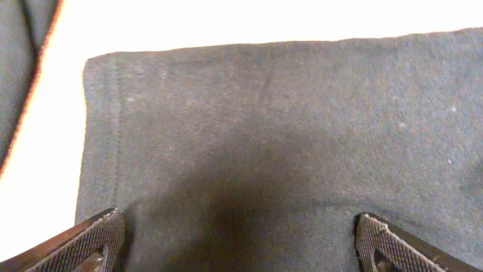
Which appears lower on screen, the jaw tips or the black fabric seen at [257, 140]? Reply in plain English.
The jaw tips are lower in the 2D image.
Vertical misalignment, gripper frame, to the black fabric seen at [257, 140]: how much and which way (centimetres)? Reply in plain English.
The up/down move of the end effector in its own frame that lines it up with the black fabric seen at [257, 140] is 1.8 centimeters up.
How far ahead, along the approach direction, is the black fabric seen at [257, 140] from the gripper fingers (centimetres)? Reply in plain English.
Along the tool axis, the black fabric seen at [257, 140] sits beyond the tool tip by 3.5 centimeters.
